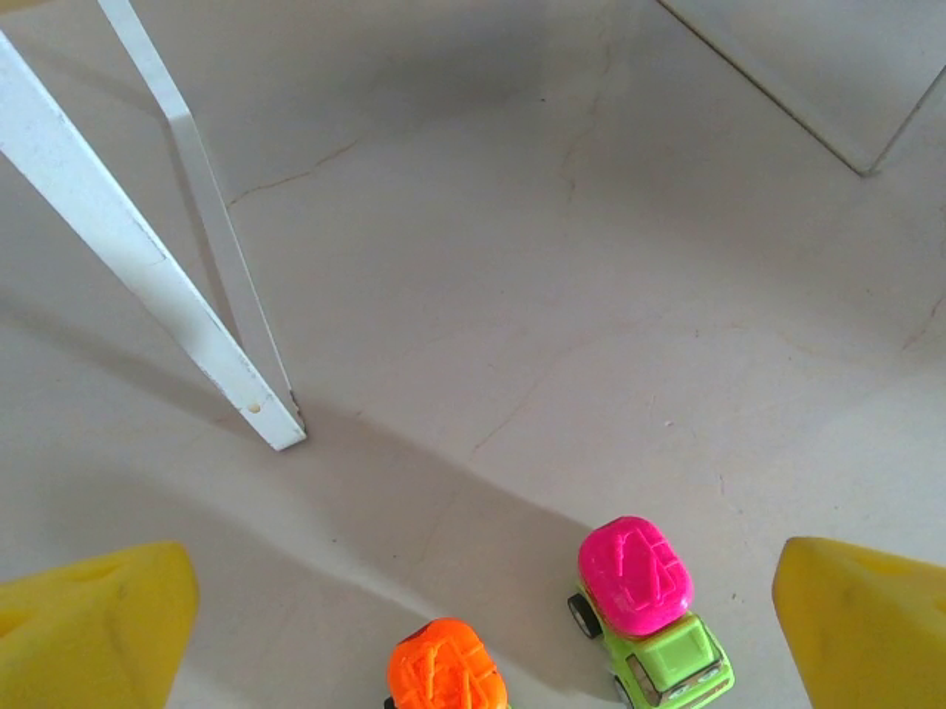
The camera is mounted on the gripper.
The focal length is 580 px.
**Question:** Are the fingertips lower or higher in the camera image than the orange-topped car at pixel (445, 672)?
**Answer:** higher

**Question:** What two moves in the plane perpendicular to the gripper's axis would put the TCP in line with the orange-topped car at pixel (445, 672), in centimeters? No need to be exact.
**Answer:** left 1 and down 6

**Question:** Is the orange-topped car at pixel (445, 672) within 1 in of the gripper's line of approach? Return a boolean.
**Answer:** false

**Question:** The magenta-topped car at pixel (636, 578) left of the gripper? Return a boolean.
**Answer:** false

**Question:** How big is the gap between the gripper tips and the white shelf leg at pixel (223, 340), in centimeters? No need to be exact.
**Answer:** 9

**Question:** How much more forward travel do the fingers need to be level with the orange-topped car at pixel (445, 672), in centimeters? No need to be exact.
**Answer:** 2

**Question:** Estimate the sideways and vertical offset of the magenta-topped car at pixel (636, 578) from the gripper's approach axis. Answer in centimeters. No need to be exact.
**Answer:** right 4 and down 5

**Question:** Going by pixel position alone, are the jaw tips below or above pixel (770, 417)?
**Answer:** below

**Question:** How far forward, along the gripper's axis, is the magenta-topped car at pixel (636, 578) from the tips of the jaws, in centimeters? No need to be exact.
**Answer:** 4

